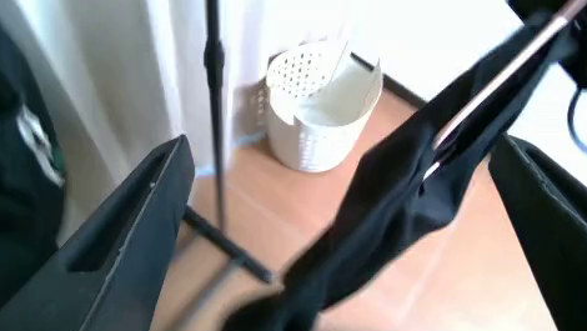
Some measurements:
The nearer to the camera, of pixel (401, 286) and pixel (99, 184), is pixel (99, 184).
The nearer to the camera, of pixel (296, 3) and pixel (304, 53), is pixel (296, 3).
The nearer to the camera, of pixel (266, 118) and pixel (175, 297), is pixel (175, 297).
From the viewpoint of this photo, pixel (466, 25) is 1.5 meters away.
The direct distance between pixel (266, 118) and pixel (401, 286) works out to 0.8 meters.
